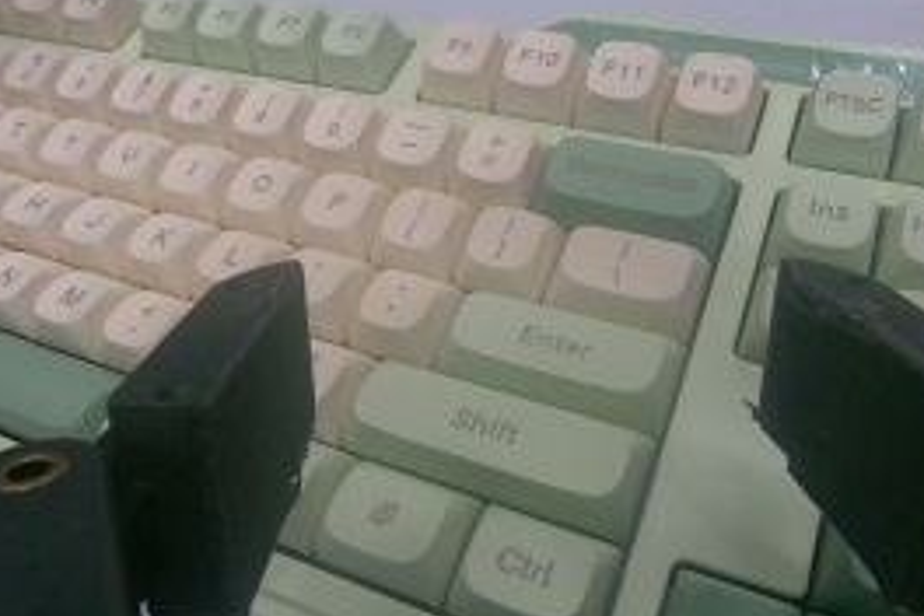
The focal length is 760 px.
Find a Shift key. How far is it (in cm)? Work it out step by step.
Location: (491, 425)
Edges: (357, 393), (640, 494)
Size in pixels = sqrt((640 - 357)**2 + (494 - 393)**2) = 300 px
Actual size ~ 4.9 cm
Depth = focal length * actual size / size in pixels = 760 * 4.9 / 300 = 12.4 cm
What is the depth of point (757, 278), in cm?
13.5
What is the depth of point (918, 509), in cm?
7.0
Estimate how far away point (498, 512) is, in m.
0.12
